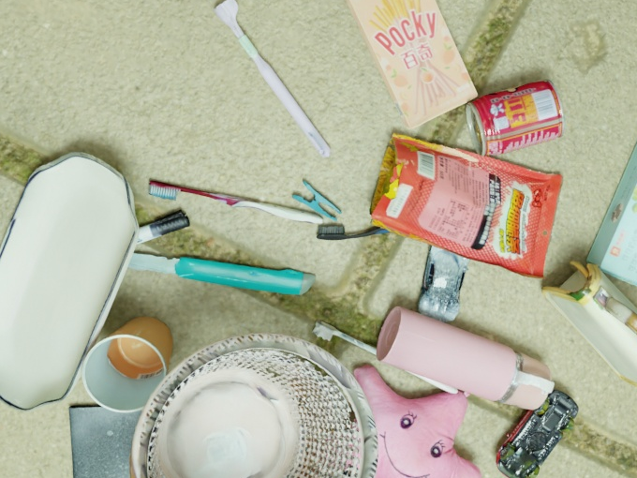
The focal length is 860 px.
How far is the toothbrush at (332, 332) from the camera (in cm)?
97.6
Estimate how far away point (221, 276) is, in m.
0.930
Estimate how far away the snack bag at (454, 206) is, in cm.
94.6
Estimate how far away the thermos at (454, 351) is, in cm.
96.3
